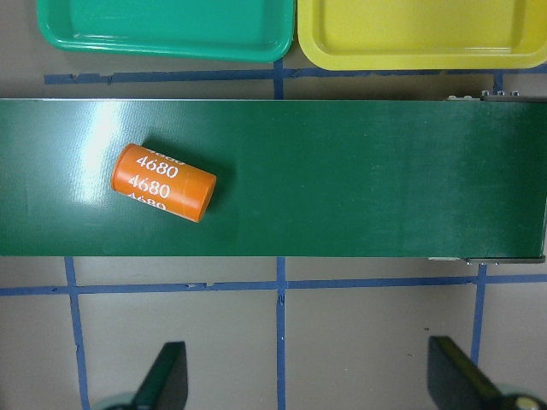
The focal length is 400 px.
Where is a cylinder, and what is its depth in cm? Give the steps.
Location: (152, 178)
Edge pixels: (115, 164), (209, 200)
Size in pixels = sqrt((209 - 115)^2 + (200 - 164)^2) = 101 px
Physical size ≈ 8.7 cm
Distance from the camera = focal length * physical size / size in pixels = 400 * 8.7 / 101 = 34.5 cm
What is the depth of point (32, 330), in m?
0.479
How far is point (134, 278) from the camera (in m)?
0.466
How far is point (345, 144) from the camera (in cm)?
36.7
